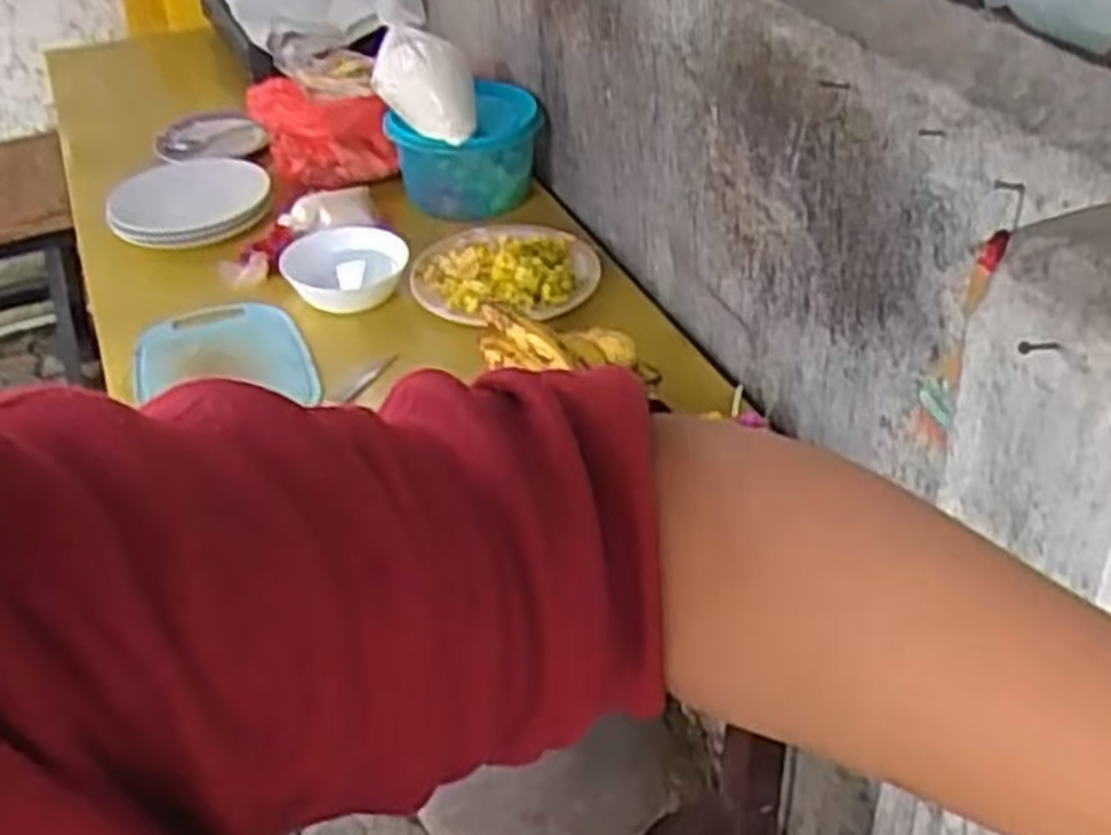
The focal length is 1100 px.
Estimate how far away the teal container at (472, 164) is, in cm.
142.7
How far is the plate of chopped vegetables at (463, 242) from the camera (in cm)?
126.6
